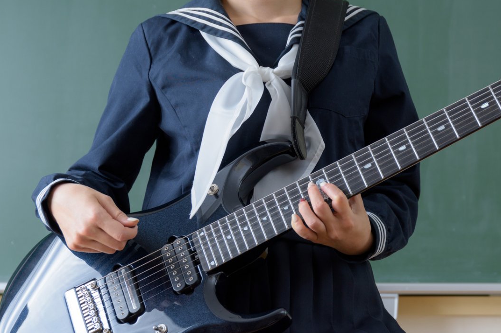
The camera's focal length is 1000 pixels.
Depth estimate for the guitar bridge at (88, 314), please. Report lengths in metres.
About 1.247 metres.

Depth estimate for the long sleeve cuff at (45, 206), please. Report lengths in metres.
About 1.249 metres.

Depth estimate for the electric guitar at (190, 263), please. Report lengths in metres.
About 1.232 metres.

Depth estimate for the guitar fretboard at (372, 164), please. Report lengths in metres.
About 1.209 metres.

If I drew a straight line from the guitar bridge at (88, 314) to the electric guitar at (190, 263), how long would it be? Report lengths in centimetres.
Approximately 14.6 centimetres.

